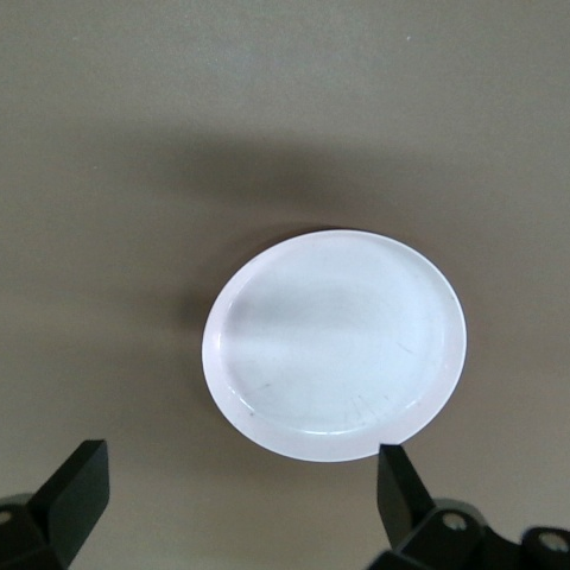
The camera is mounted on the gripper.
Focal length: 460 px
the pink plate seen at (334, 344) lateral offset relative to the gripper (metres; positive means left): -0.054
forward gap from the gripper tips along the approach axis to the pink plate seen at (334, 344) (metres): 0.173
